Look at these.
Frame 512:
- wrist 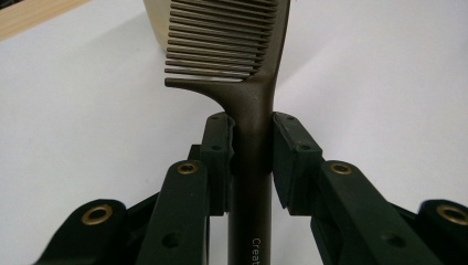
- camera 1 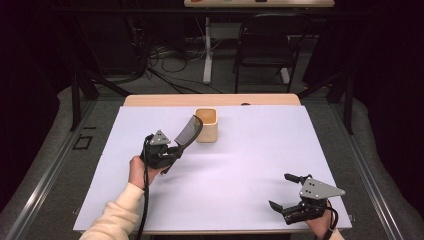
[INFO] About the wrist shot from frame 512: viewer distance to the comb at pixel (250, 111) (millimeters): 100
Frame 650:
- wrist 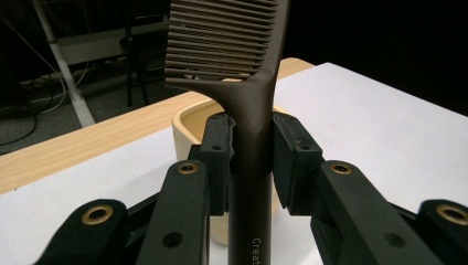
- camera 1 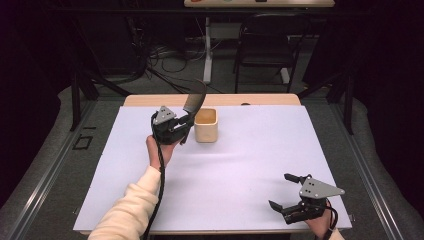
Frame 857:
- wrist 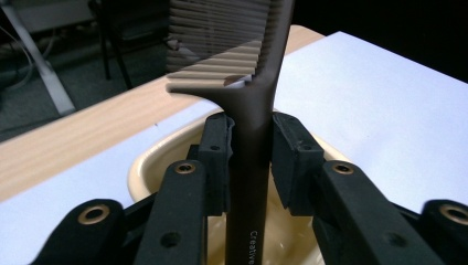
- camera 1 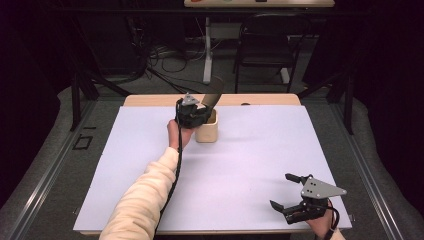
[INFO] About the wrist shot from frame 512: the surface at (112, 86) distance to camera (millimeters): 211
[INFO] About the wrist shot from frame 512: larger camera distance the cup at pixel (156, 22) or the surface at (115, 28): surface at (115, 28)
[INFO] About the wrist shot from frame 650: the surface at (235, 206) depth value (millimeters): 100
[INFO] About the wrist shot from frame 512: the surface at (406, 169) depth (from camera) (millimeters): 175
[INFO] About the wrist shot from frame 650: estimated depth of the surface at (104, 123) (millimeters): 377
